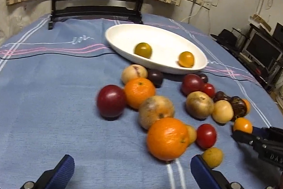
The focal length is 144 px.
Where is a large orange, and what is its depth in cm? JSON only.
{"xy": [167, 138], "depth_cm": 13.1}
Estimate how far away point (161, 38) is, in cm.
38.9
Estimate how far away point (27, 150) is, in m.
0.13
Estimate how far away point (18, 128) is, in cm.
14.1
